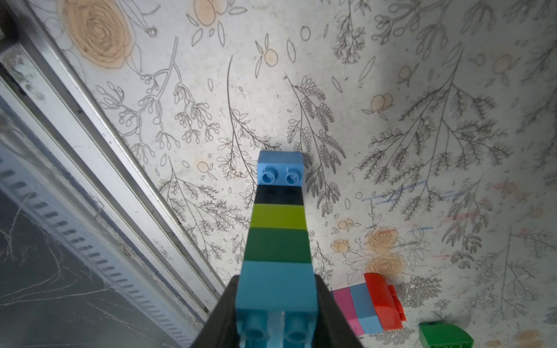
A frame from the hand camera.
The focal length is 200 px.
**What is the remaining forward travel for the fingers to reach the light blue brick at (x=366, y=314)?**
around 54 millimetres

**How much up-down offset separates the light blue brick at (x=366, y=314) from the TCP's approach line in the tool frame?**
116 millimetres down

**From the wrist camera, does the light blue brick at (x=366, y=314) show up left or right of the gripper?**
right

